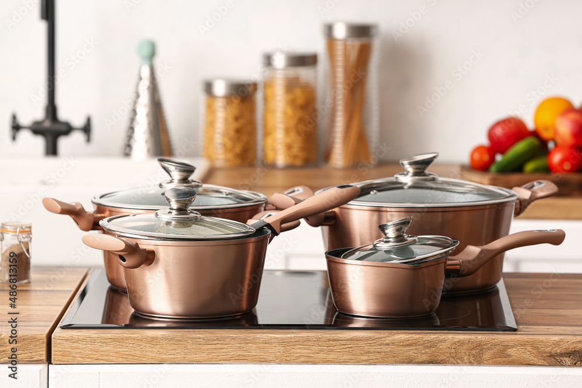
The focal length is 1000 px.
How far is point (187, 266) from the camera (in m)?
1.240
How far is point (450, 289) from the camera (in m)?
1.445
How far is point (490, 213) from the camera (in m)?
1.406
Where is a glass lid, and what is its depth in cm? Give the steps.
Location: (180, 180)
Edge pixels: (94, 198), (265, 196)
Span in the image = √((265 − 94)² + (198 − 196)²) = 171 px
Physical span ≈ 24.2 cm
Distance from the camera = focal length × physical span / span in the image = 1000 × 24.2 / 171 = 141.5 cm
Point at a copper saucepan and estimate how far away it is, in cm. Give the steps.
Location: (433, 213)
Edge pixels: (270, 199), (552, 195)
Span in the image = √((552 − 270)² + (199 − 195)²) = 282 px
Physical span ≈ 39.6 cm
Distance from the camera = focal length × physical span / span in the image = 1000 × 39.6 / 282 = 140.4 cm
